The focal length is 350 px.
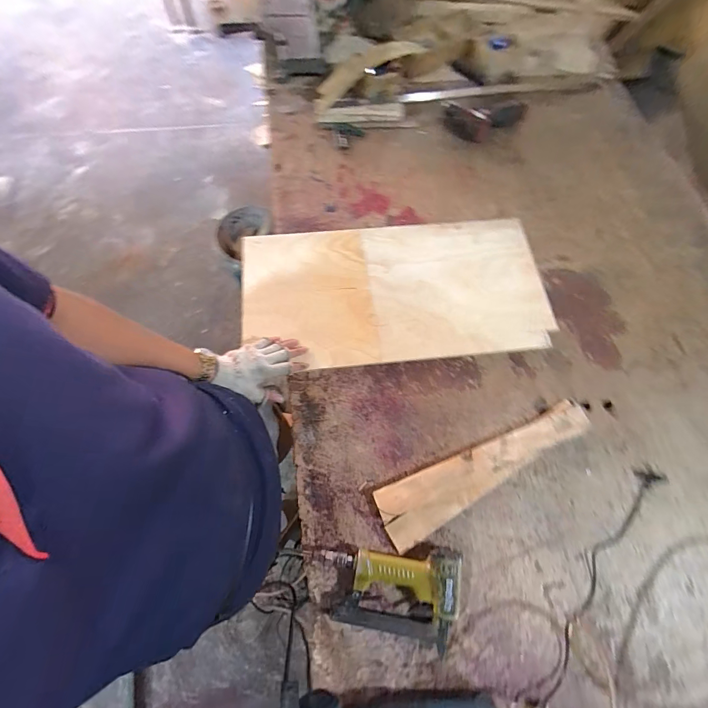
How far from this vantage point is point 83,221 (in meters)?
1.675

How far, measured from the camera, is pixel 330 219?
826mm

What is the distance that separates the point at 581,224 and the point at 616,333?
276mm

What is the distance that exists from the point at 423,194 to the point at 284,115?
17.24 inches

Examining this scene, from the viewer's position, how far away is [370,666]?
0.516 metres

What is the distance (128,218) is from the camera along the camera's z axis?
1.727 metres

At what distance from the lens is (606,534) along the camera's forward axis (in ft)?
1.929

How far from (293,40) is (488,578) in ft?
4.446

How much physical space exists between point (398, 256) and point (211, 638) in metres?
1.274

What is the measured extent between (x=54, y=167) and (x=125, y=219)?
476 mm

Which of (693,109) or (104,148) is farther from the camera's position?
(104,148)

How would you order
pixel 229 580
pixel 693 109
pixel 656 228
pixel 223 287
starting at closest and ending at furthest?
pixel 229 580 < pixel 656 228 < pixel 693 109 < pixel 223 287

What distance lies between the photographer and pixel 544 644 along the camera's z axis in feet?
1.744

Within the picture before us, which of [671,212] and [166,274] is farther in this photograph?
[166,274]

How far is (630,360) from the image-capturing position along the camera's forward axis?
70.0cm

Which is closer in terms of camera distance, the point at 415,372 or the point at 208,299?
the point at 415,372

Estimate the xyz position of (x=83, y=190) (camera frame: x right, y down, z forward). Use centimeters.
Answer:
(-132.3, -80.2, 171.9)

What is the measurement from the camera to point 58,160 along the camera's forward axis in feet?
5.872

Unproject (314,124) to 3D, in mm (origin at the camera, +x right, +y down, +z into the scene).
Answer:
(-105, -607, 928)

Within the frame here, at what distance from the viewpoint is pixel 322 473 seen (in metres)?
0.623

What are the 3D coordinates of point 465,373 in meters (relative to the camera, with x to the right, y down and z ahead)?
(0.221, 0.038, 0.695)

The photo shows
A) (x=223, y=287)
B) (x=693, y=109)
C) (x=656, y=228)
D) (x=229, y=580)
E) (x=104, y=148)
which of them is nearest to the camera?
(x=229, y=580)

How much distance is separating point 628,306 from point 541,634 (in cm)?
63.8
